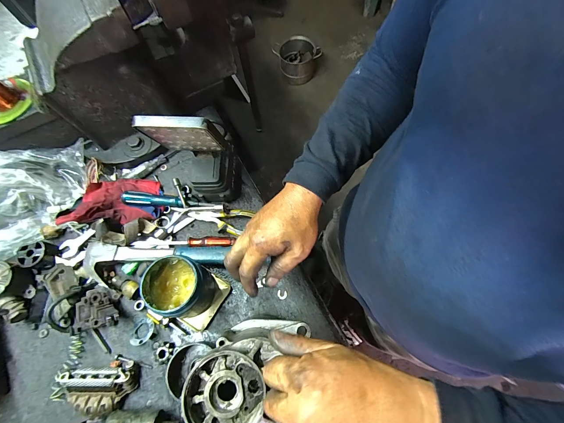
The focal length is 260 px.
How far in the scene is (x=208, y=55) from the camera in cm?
51.5

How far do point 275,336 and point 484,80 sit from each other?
0.259 metres

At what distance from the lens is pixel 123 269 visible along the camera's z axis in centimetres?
49.3

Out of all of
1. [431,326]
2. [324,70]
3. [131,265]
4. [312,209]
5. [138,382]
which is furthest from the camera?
[324,70]

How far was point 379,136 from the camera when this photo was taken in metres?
0.359

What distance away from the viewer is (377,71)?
330 millimetres

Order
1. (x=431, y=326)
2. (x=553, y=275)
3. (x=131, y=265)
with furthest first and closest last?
1. (x=131, y=265)
2. (x=431, y=326)
3. (x=553, y=275)

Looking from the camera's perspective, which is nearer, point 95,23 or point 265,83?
point 95,23

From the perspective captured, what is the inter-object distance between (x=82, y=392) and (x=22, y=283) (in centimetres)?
22.9

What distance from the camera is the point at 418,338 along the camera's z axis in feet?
0.883

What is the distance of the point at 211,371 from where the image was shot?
270mm

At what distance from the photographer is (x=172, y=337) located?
458mm

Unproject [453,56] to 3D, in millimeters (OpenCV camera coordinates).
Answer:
(113, -103, 175)

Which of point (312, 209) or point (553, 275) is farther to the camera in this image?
point (312, 209)

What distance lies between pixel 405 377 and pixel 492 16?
25.9cm

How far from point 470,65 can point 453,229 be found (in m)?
0.112

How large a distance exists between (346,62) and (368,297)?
73.35 inches

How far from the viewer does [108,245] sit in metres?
0.479

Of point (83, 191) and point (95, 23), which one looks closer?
point (95, 23)

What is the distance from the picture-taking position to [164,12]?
15.04 inches

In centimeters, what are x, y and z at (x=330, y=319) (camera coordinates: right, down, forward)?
(8.8, 19.6, 47.6)

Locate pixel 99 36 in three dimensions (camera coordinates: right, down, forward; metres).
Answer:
(-0.254, -0.244, 0.369)

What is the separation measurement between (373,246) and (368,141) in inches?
5.65
